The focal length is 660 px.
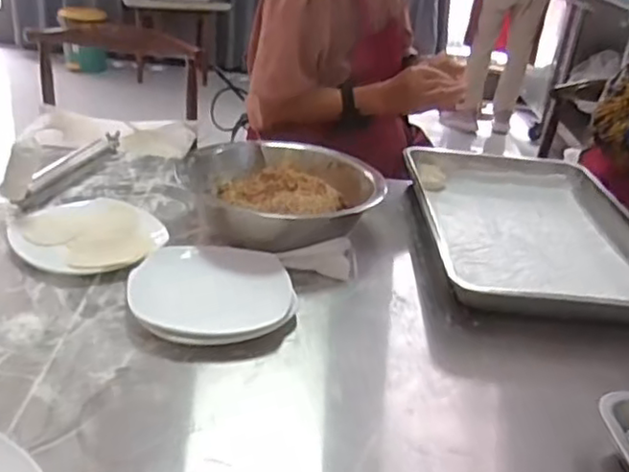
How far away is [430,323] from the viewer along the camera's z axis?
0.795 metres

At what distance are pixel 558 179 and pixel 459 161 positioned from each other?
7.02 inches

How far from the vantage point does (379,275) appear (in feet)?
2.870

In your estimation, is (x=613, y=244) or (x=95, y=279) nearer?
(x=95, y=279)

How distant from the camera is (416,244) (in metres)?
0.983

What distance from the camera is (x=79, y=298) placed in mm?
759

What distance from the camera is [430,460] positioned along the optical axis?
23.95 inches

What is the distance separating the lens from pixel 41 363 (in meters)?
0.652

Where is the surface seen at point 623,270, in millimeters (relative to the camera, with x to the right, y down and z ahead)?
(452, 50, 956)

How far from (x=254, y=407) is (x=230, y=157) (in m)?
0.436

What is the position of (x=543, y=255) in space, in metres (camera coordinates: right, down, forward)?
(0.341, 0.029, 0.976)

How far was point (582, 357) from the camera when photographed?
2.492 ft

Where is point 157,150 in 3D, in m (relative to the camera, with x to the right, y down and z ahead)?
(-0.356, -0.195, 1.512)

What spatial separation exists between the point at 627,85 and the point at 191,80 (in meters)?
0.936

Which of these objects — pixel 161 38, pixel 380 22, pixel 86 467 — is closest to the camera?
pixel 86 467

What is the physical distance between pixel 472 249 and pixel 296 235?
278 millimetres

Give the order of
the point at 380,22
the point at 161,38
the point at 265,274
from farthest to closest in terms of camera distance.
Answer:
the point at 161,38 > the point at 380,22 > the point at 265,274

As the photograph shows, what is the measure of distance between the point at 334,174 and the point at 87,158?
381 mm

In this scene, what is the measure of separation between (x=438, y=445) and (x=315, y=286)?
0.276 m

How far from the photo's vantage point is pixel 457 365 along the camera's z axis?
28.54 inches

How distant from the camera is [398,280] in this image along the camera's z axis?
0.872 meters

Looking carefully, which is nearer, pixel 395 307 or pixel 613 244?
pixel 395 307
